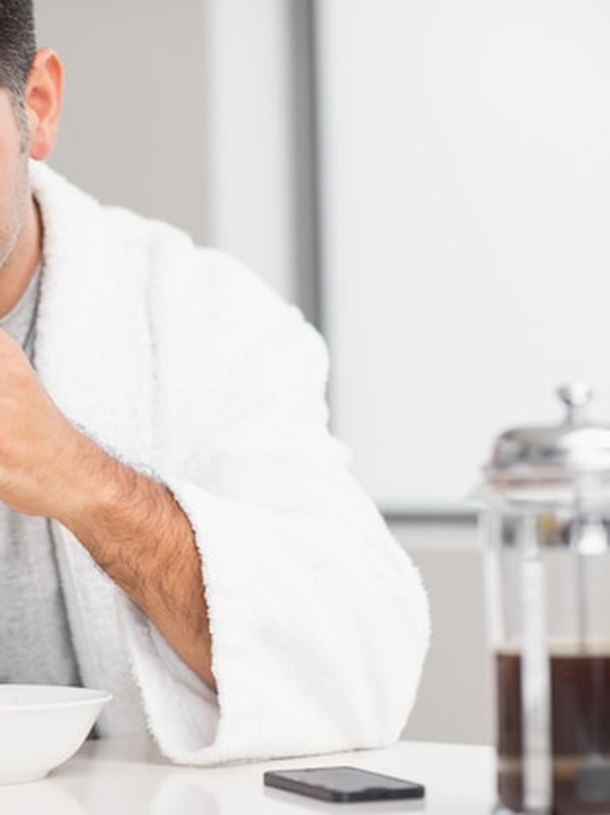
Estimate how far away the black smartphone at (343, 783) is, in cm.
162.0
